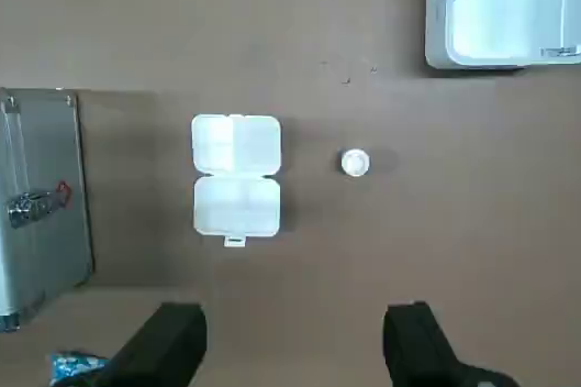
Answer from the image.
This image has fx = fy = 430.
How wide is the small white upright medicine bottle located at x=356, y=163, so I know how far to open the claw? Reply in plain English.
About 1.3 inches across.

depth of the open white compartmented medicine box located at x=237, y=175
Reply in plain English.
About 21.3 inches.

What is the direct line distance between the open white compartmented medicine box located at x=237, y=175 and the small white upright medicine bottle located at x=356, y=163? Reply in plain English.
6.0 inches

